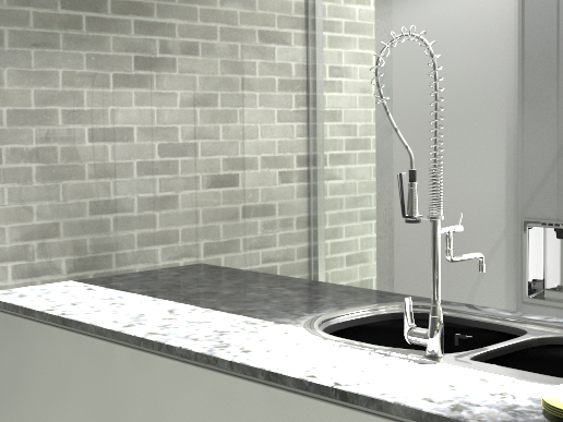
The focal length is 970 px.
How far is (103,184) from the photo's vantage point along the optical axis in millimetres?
4666

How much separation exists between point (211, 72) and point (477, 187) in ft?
5.72

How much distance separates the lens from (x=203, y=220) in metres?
5.09

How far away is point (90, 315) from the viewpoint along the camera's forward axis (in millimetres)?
2703

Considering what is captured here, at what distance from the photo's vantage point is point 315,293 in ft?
9.81

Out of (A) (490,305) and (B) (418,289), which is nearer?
(A) (490,305)

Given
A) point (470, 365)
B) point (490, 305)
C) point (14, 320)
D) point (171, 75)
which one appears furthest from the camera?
point (171, 75)

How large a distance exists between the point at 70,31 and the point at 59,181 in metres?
0.70

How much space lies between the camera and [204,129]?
5.06 meters

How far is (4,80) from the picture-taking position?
4.29 m

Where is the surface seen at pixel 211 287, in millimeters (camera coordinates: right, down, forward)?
(-227, 246, 3142)

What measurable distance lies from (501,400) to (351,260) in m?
3.58

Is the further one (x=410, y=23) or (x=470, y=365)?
(x=410, y=23)

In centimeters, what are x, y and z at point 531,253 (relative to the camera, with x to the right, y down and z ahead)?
(98, 17, 376)

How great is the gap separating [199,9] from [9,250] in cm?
158

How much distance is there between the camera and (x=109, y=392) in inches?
100

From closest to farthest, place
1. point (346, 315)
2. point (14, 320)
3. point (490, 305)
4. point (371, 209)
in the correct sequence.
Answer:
point (346, 315), point (14, 320), point (490, 305), point (371, 209)

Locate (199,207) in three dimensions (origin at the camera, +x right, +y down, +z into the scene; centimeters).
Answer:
(-43, -2, 507)

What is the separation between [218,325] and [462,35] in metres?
1.96

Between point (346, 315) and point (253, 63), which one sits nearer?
point (346, 315)

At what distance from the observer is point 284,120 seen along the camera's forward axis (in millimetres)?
5445

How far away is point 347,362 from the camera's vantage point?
213 centimetres

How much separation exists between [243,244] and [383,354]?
3.13 metres
